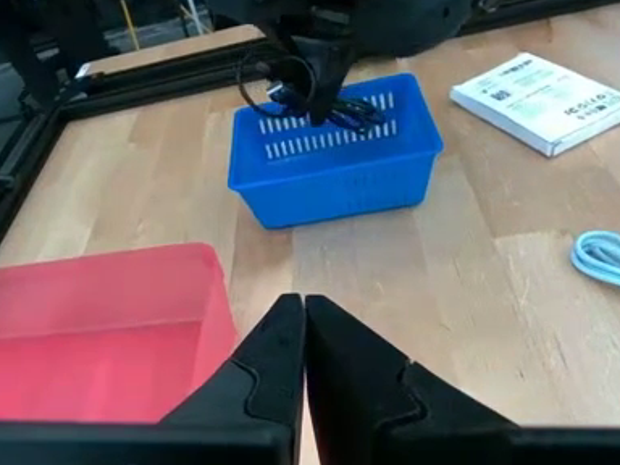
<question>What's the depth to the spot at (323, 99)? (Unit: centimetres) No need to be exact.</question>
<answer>37 cm.</answer>
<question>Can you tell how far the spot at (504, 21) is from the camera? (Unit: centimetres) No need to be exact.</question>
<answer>58 cm.</answer>
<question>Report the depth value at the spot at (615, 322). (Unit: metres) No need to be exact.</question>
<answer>0.31 m.</answer>
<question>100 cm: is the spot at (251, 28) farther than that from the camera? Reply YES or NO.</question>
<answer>NO.</answer>
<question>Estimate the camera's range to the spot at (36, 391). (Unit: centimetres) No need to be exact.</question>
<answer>34 cm.</answer>
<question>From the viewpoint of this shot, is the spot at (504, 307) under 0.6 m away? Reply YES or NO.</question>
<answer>YES.</answer>
